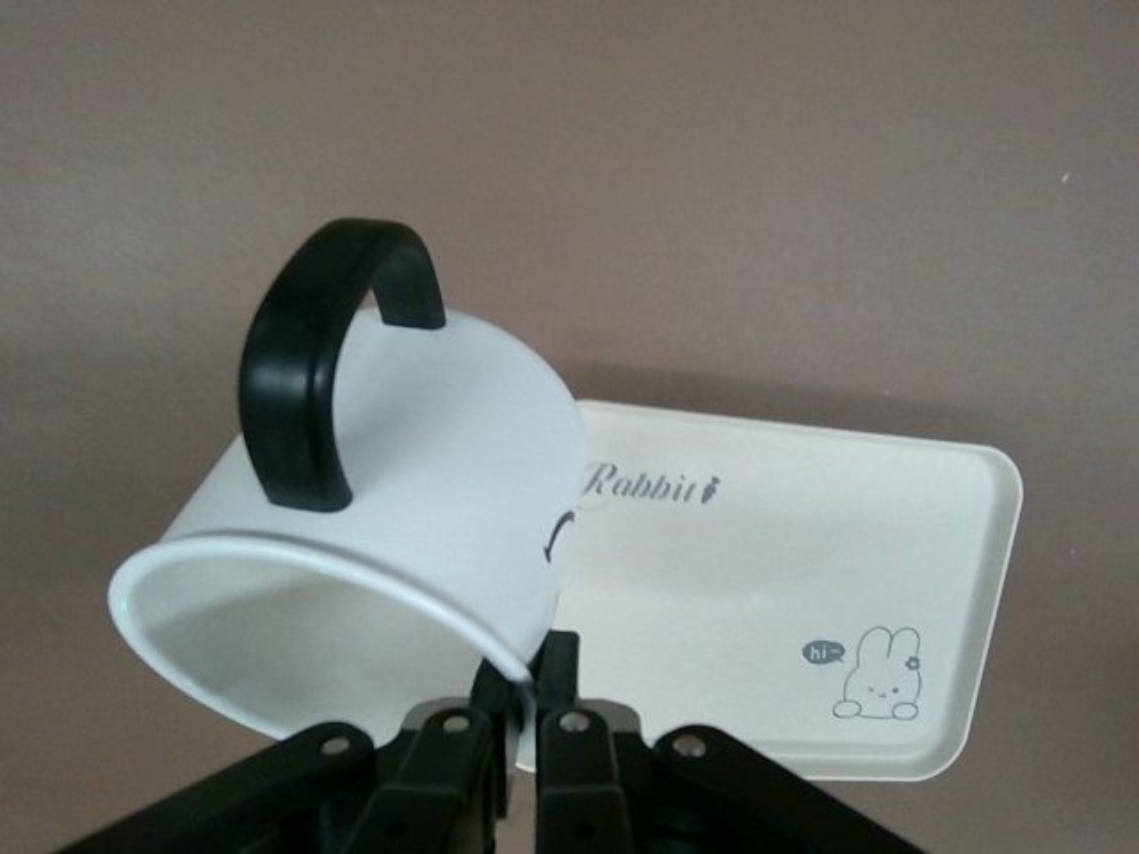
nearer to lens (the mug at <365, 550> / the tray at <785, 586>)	The mug.
